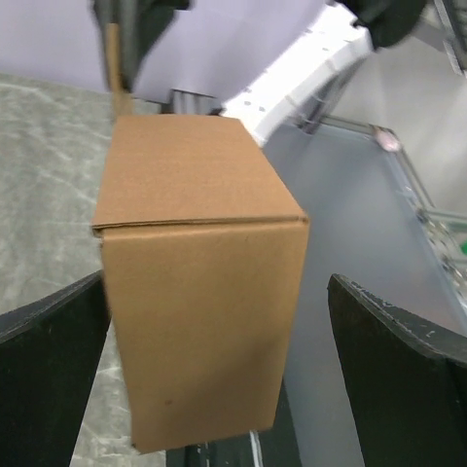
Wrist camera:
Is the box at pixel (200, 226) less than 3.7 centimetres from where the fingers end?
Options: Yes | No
No
